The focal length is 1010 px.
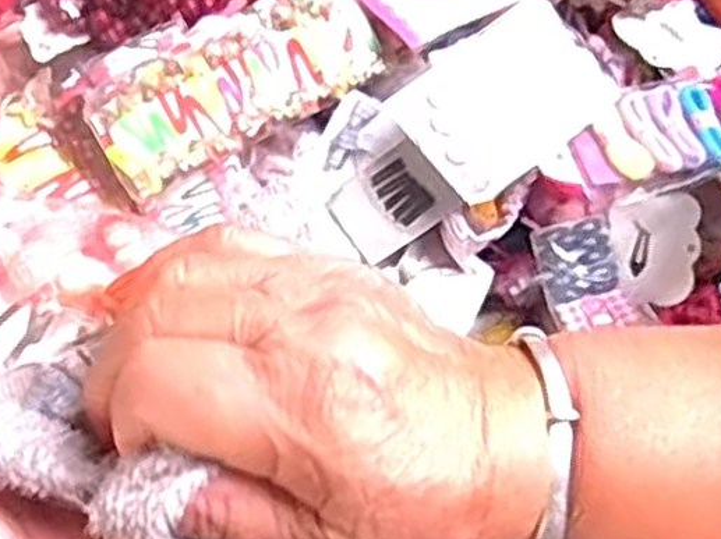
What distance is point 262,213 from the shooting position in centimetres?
75.0

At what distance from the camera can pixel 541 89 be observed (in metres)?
0.745

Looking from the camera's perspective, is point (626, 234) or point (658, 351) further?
point (626, 234)

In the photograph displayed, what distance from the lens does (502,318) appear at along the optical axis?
780 mm

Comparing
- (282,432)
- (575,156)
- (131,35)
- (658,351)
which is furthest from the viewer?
(131,35)

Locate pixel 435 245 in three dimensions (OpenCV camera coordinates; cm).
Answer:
(5.5, -1.7, 76.2)

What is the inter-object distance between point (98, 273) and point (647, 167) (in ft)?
1.675

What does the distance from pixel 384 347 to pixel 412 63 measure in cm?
55.8

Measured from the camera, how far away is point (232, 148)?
74.5 centimetres

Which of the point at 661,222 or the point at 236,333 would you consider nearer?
the point at 236,333

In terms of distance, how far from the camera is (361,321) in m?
0.243

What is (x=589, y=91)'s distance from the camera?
748 millimetres

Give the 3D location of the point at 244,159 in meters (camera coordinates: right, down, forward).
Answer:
(-0.089, -0.084, 0.770)

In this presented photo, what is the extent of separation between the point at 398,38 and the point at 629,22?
178mm

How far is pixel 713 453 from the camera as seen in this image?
10.28 inches

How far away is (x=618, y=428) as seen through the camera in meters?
0.264

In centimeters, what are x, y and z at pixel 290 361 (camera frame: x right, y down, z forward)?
(-1.6, 2.1, 23.0)

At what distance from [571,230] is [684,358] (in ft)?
1.595

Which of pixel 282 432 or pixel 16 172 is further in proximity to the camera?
pixel 16 172

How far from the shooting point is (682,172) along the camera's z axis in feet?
2.375

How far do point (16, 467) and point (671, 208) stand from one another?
23.62 inches

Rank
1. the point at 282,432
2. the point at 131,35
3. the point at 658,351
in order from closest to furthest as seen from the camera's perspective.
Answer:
1. the point at 282,432
2. the point at 658,351
3. the point at 131,35

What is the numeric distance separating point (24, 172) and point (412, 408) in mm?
588
